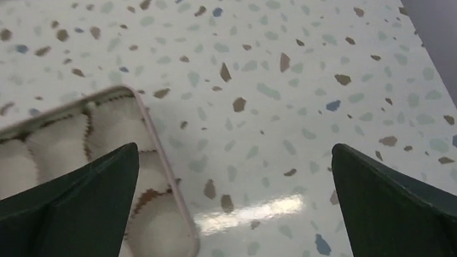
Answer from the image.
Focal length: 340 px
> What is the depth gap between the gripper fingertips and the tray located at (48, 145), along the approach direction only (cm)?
10cm
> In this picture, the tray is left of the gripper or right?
left
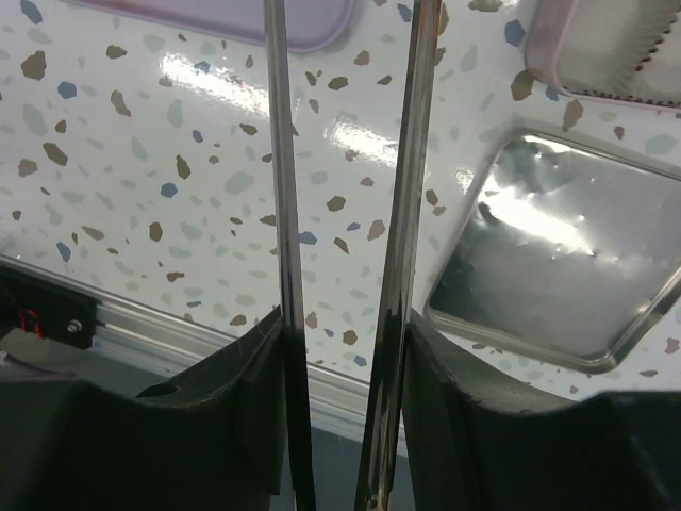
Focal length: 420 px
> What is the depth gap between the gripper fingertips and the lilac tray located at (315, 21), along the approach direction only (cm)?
21cm
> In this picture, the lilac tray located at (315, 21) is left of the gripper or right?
left
